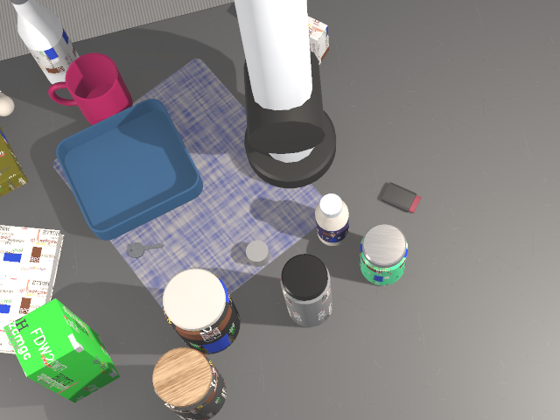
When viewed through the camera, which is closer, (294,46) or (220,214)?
(294,46)

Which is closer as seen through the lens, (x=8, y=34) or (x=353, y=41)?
(x=353, y=41)

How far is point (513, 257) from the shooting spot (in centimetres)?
132.7

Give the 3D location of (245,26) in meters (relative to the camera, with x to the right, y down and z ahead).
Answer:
(-0.038, -0.202, 1.039)

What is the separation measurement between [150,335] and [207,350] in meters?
0.096

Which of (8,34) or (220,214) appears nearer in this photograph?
(220,214)

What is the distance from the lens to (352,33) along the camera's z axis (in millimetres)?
1470

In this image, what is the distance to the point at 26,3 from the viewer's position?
4.220 ft

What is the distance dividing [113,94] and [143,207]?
17.0cm

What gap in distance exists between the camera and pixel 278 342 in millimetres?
1312

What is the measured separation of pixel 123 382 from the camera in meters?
1.309

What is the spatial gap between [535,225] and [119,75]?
63.7 cm

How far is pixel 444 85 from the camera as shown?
1.428 metres

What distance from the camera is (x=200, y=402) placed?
1.176 m

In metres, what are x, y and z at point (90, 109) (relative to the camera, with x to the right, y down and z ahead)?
(-0.278, -0.147, 1.386)

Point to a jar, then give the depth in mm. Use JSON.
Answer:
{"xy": [201, 311], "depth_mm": 1182}

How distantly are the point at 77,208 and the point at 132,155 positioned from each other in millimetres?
115

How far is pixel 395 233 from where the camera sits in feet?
4.108
